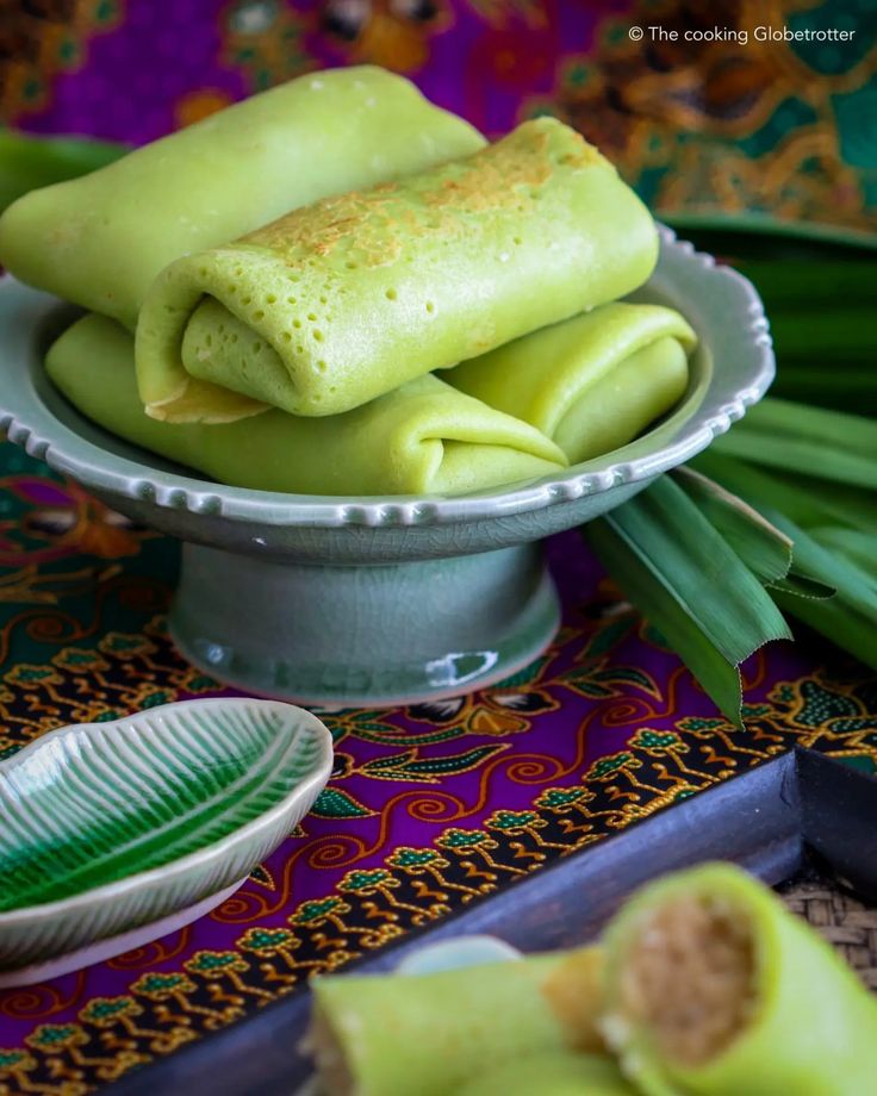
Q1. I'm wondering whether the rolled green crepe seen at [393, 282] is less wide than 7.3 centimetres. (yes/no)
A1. Yes

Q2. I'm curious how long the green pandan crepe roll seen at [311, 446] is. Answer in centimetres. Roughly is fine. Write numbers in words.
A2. Ten centimetres

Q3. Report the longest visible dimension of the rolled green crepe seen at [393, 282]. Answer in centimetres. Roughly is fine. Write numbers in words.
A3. Ten centimetres

